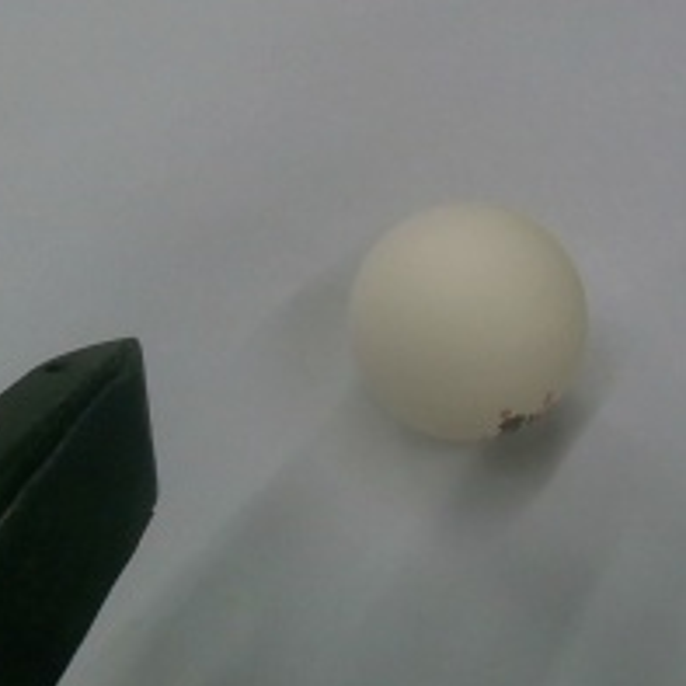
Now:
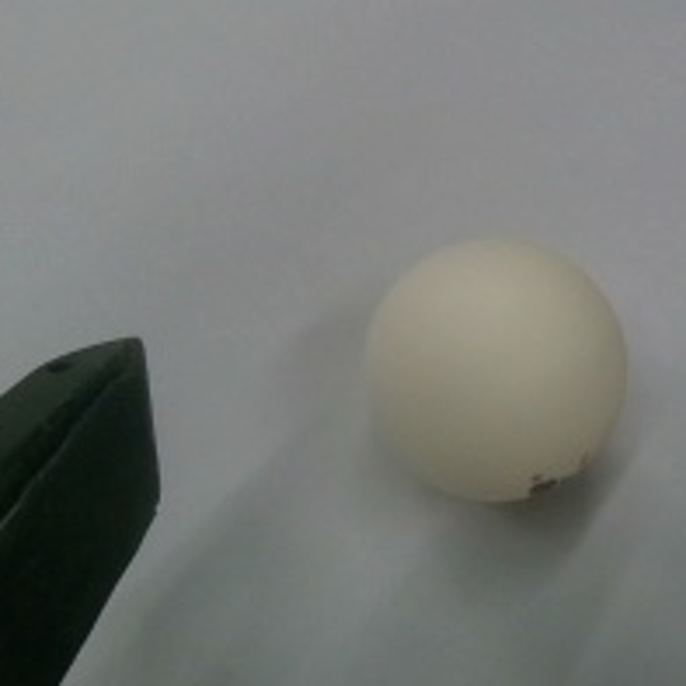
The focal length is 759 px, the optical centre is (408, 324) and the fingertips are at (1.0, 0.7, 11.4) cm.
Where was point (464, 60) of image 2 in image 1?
[445, 54]
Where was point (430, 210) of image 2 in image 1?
[411, 192]
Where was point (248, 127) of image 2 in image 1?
[239, 116]
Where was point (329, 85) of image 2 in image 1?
[316, 77]
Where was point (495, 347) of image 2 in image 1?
[467, 300]
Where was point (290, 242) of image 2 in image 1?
[279, 222]
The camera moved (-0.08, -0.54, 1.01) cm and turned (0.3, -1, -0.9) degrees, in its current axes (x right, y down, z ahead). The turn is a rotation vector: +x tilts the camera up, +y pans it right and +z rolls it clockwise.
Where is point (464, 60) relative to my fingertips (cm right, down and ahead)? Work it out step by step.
Same point in image 1: (445, 54)
Lens distortion: small
Without the rotation = (445, 54) rotated by (-0.3, 1, 0.9) degrees = (462, 59)
Disparity in x = 462 − 464 = -2 px, too small to triangulate
Depth by eye ≈ 20.3 cm
Right of the camera = (x − centre x) × depth / focal length = (464 − 408) × 20.3 / 759 = 1.5 cm
Down from the camera = (y − centre y) × depth / focal length = (60 − 324) × 20.3 / 759 = -7.1 cm
From the fingertips = (right, down, depth) − fingertips = (1.5, -7.1, 20.3) − (1.0, 0.7, 11.4) = (0.5, -7.8, 8.9) cm
Is that point where the fingertips would close? no
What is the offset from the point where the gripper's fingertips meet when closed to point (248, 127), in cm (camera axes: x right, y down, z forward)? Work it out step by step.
Same point in image 1: (239, 116)
Lens distortion: small
Without the rotation = (239, 116) rotated by (-0.3, 1, 0.9) degrees = (256, 119)
Disparity in x = 256 − 248 = 8 px, too small to triangulate
Depth by eye ≈ 17.8 cm
Right of the camera = (x − centre x) × depth / focal length = (248 − 408) × 17.8 / 759 = -3.8 cm
Down from the camera = (y − centre y) × depth / focal length = (127 − 324) × 17.8 / 759 = -4.6 cm
From the fingertips = (right, down, depth) − fingertips = (-3.8, -4.6, 17.8) − (1.0, 0.7, 11.4) = (-4.8, -5.3, 6.4) cm
Is that point where the fingertips would close? no
